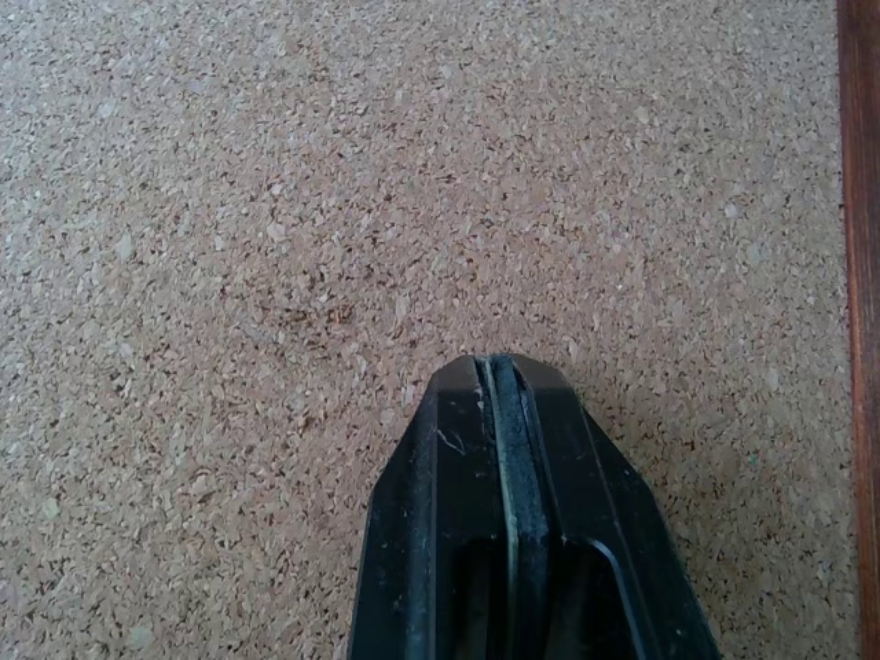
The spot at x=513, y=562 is 1.5 inches above the work surface.
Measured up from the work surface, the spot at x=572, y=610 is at 1.5 inches.
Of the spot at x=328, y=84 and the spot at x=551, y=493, the spot at x=551, y=493 is higher.
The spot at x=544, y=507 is 1.5 inches above the work surface.
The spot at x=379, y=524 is 1.5 inches above the work surface.
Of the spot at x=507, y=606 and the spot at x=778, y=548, the spot at x=778, y=548 is lower.
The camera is 4.1 inches above the work surface.
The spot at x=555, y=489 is 1.6 inches above the work surface.
